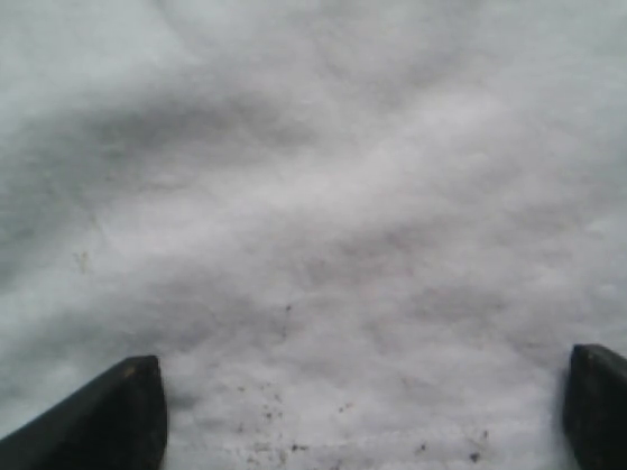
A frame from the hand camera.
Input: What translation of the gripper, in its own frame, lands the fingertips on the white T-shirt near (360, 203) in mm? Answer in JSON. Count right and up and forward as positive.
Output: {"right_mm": -1, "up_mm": 38, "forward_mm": 14}
